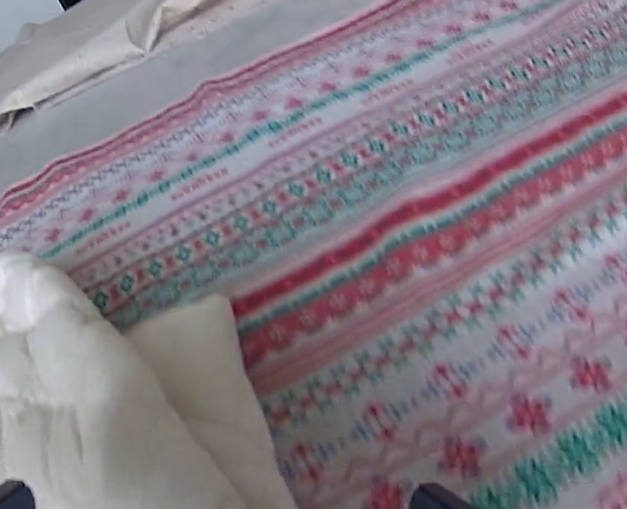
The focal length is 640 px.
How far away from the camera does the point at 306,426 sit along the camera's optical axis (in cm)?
22.6

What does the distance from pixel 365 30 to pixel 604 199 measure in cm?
31.3

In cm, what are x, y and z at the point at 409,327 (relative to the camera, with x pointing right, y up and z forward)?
(3.8, -2.8, 24.8)

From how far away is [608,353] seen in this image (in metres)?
0.207

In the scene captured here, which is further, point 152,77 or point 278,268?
point 152,77

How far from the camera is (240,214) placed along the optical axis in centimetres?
35.4

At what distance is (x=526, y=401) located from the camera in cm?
20.4

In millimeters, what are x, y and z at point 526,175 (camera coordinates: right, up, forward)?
(104, 40, 296)

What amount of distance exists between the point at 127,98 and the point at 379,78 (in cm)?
27.9

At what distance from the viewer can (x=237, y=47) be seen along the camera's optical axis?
1.944 feet

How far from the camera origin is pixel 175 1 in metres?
0.704

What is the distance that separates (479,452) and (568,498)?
0.113ft

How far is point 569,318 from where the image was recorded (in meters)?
0.225

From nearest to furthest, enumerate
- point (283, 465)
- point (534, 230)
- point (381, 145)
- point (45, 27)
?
point (283, 465) < point (534, 230) < point (381, 145) < point (45, 27)

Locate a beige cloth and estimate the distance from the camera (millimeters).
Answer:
(143, 17), 721 millimeters

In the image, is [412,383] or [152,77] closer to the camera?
[412,383]

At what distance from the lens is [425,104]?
376mm

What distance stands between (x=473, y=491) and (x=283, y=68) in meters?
0.400
